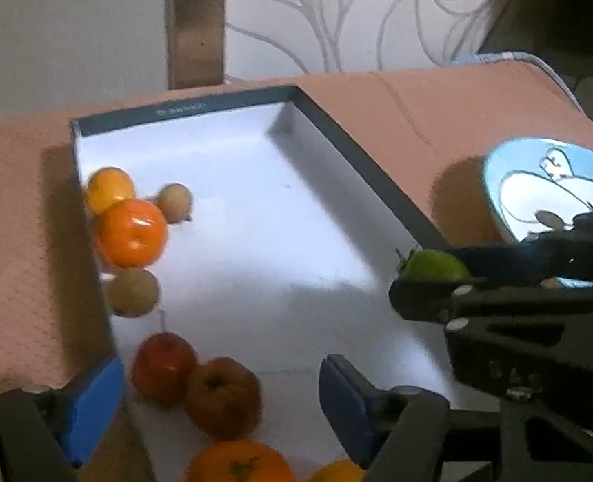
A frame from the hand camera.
<question>I'm checking: the surface at (267, 21) further than 40 centimetres from the camera? Reply YES or NO.</question>
<answer>YES</answer>
<question>Is the surface at (560, 293) nearer to the camera than the surface at (538, 199), or the other way round?</question>
<answer>The surface at (560, 293)</answer>
<question>From the surface at (267, 21), how far is the surface at (560, 293)? Roughly is fine. Say it as you would aloud.</question>
<answer>Fifty-one centimetres</answer>
<question>Compared with the surface at (347, 65), is the surface at (405, 158) closer to the camera? Reply YES or NO.</question>
<answer>YES</answer>
<question>So how far away from us is the surface at (252, 219) in this picture? Roughly is fine. Say it as you would aloud.</question>
<answer>Thirty-two centimetres</answer>
<question>How far away from the viewer does the surface at (350, 147) sit? Roughly is fine. Say it as you would aloud.</question>
<answer>Thirty-three centimetres</answer>
<question>In the actual world, the surface at (347, 65) is how far from the surface at (350, 147)? Roughly is fine. Say it as you would aloud.</question>
<answer>Thirty-six centimetres</answer>
<question>If I drew a straight line from the surface at (405, 158) to the surface at (252, 219), how long would it be? Roughly is fine. Say it as you would aloud.</question>
<answer>Fifteen centimetres</answer>
